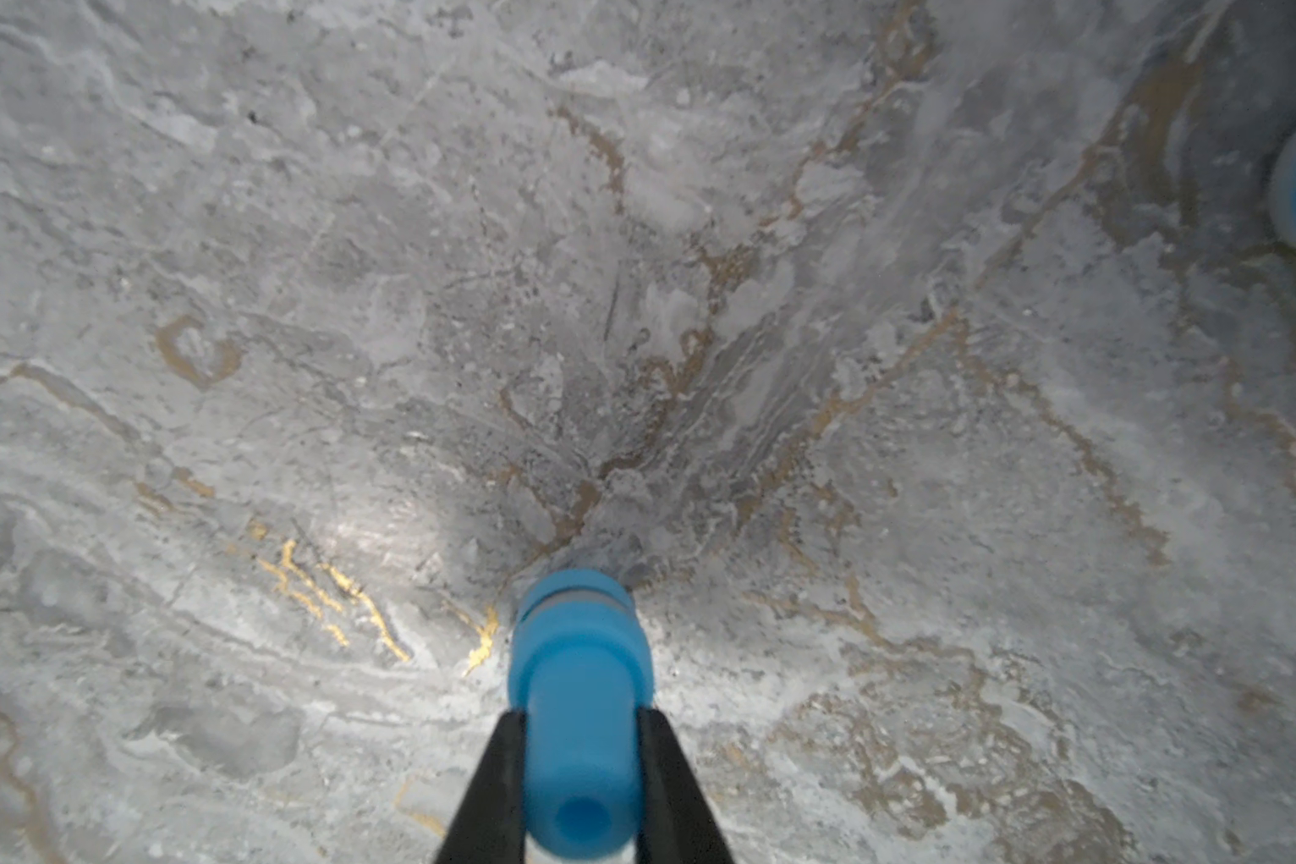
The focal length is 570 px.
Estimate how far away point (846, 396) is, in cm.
11.2
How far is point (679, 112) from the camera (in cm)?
10.0
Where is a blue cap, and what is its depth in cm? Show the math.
Location: (581, 655)
Opposite edges: (567, 858), (590, 571)
Apparent span = √((590 - 567)² + (858 - 571)²) = 288 px
True span ≈ 4.6 cm
Depth = focal length × true span / apparent span = 570 × 4.6 / 288 = 9.1 cm
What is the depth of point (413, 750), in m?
0.125
